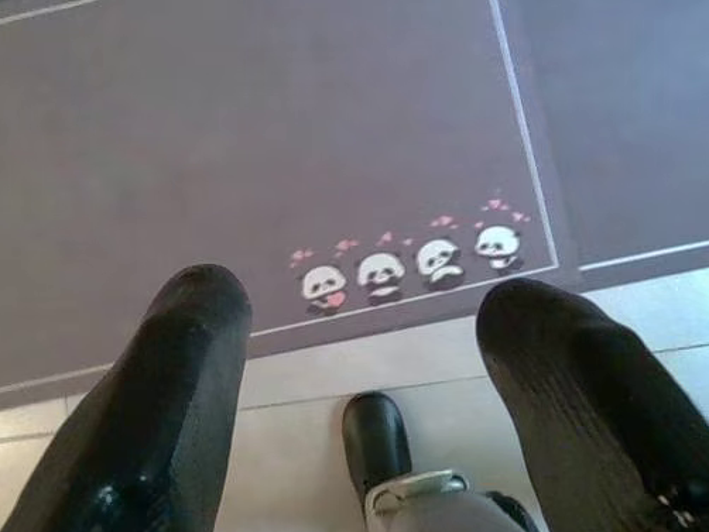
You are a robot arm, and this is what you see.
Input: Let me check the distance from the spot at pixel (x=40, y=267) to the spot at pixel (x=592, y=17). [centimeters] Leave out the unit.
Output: 67.7
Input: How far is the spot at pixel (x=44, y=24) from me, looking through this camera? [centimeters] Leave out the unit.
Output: 64.1
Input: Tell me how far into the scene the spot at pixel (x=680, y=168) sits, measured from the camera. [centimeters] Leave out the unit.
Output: 63.7
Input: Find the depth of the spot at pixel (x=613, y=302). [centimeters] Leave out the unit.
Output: 63.8
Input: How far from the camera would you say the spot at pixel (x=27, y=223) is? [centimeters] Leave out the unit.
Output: 64.2
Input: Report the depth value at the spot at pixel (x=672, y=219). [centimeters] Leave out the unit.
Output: 63.7
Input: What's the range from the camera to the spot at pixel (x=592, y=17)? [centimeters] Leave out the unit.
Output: 63.7
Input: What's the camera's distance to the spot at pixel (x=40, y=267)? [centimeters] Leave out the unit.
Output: 64.3
